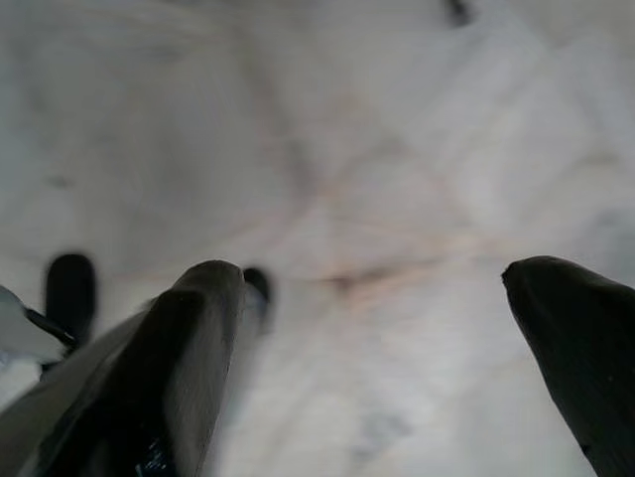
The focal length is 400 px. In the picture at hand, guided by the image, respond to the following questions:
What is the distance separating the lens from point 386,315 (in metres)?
0.61

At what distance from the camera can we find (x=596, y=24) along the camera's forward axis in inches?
32.29

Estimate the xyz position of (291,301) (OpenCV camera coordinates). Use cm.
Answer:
(-4.1, 10.1, 59.7)

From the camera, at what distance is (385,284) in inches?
23.70

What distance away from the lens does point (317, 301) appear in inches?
23.56

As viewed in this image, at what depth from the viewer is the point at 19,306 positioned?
385mm

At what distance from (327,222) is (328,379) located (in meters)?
0.24

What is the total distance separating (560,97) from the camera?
2.633 feet

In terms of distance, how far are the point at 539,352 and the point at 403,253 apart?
0.52 meters

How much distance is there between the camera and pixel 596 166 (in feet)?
2.63

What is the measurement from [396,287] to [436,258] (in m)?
0.07

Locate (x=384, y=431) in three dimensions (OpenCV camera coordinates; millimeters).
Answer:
(102, 308, 618)

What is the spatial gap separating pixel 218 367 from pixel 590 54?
40.22 inches

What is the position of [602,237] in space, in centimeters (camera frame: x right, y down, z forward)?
(55.5, 0.6, 77.4)

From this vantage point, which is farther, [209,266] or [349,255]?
[349,255]

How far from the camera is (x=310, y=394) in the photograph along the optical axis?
60.8 cm

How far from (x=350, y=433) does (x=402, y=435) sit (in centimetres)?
8.1

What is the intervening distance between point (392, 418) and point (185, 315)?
62.9cm

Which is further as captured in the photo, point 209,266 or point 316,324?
point 316,324

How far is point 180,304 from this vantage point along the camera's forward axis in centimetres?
7.0
